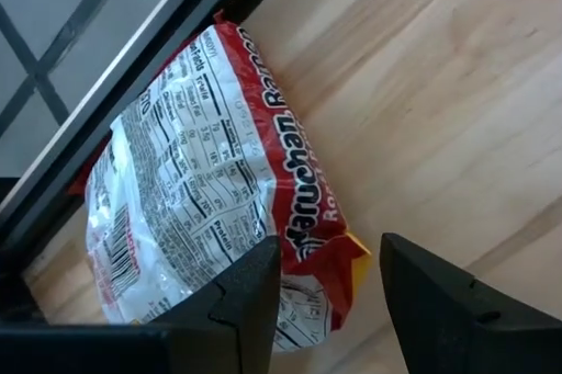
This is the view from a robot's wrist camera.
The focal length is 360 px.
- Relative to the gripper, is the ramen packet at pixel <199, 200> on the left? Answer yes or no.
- yes
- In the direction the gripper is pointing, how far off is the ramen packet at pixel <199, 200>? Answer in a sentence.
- Moving straight along its axis, the tool tip reaches the level of the ramen packet at pixel <199, 200> after 1.6 cm.
